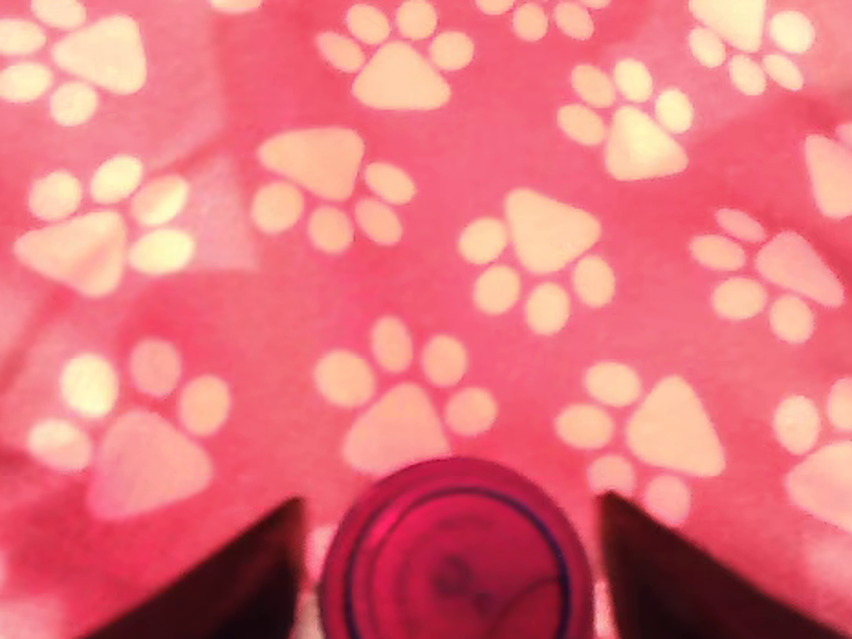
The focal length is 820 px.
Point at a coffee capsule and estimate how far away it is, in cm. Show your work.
Pixel: (457, 599)
Opposite edges: (324, 571), (589, 637)
Apparent size = sqrt((589 - 324)**2 + (637 - 571)**2) = 273 px
Physical size ~ 3.5 cm
Distance = focal length * physical size / apparent size = 820 * 3.5 / 273 = 10.5 cm
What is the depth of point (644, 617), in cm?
10.5
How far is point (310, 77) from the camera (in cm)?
17.8
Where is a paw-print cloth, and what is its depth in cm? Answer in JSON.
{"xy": [431, 165], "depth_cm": 17.5}
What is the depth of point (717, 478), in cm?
15.9
